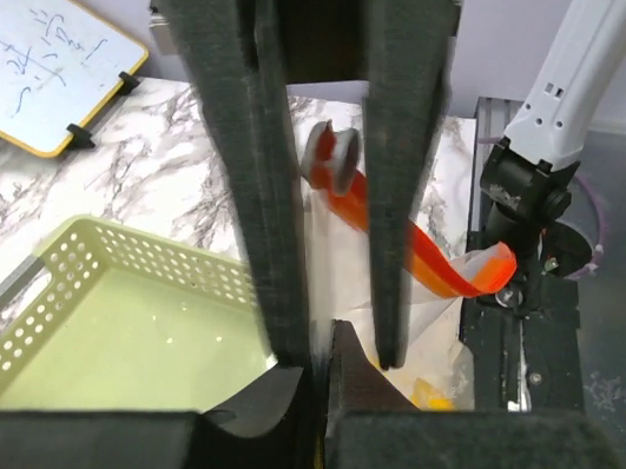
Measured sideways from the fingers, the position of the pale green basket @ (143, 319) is 21.7cm left.
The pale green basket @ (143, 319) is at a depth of 50.0cm.
